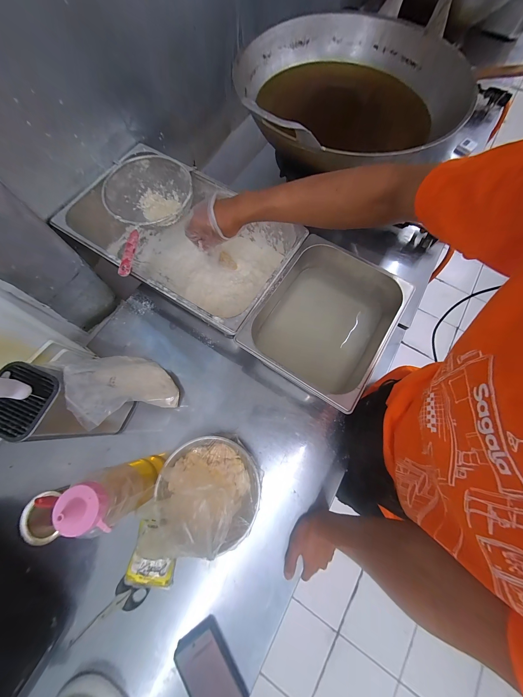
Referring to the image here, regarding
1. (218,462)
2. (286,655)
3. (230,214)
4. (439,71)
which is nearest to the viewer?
(230,214)

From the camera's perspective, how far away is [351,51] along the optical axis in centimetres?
60.8

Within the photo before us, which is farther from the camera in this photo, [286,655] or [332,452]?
[286,655]

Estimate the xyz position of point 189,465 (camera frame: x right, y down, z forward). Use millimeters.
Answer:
(-146, 237, 468)

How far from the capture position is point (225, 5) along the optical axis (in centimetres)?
57.5

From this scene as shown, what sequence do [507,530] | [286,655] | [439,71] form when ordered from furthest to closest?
1. [286,655]
2. [439,71]
3. [507,530]

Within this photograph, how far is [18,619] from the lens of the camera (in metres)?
0.385

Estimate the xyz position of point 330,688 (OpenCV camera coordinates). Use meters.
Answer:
(0.302, 1.489, 1.015)

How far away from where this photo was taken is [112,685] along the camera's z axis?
0.402m

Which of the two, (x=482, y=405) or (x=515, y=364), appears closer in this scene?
(x=515, y=364)

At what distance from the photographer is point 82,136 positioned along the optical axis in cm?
51.6

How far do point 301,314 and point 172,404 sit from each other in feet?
1.364

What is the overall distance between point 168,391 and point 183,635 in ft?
1.469

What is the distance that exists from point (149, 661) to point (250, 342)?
1.970 ft

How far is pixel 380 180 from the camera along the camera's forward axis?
313 millimetres

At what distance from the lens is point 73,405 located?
339 mm

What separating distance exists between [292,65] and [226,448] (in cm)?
96.2

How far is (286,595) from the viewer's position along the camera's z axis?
17.61 inches

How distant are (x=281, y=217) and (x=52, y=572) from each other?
2.574ft

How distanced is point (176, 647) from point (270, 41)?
1.301 metres

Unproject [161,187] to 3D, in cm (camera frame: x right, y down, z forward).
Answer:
(-27.2, -43.9, 62.9)

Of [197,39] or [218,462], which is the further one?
[197,39]

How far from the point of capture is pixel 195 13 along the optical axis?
21.78 inches
